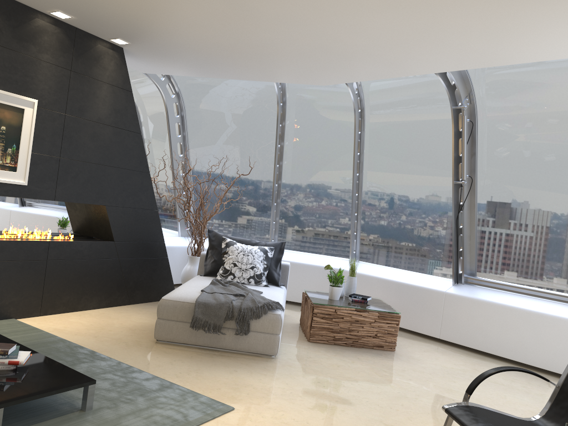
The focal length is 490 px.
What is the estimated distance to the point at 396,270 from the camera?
22.2 feet

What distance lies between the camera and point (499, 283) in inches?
230

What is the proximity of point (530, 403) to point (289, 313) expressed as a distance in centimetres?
318

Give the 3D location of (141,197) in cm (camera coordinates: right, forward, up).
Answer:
(-170, 585, 18)

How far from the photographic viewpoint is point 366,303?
563 cm

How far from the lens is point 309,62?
5.08 m

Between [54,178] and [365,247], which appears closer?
[54,178]

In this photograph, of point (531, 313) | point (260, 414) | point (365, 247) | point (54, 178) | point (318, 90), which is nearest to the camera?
point (260, 414)

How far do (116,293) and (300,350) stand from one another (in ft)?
7.53

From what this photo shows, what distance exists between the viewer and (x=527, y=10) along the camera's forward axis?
10.9 ft

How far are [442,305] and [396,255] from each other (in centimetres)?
119

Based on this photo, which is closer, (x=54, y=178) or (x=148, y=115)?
(x=54, y=178)

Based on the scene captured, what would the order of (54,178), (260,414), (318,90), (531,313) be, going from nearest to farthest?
(260,414) < (54,178) < (531,313) < (318,90)

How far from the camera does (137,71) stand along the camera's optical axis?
266 inches

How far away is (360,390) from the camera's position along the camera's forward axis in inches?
156

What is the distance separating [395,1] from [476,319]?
12.5ft

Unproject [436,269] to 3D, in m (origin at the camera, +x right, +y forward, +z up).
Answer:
(2.05, 6.59, -0.75)

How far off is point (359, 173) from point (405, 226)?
1.01 m

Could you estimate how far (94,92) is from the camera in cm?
514

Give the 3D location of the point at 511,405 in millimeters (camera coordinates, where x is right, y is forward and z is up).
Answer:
(1881, 4063, -1587)

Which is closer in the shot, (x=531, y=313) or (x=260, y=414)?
(x=260, y=414)

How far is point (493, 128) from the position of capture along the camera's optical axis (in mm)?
5697

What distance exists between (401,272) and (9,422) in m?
5.07
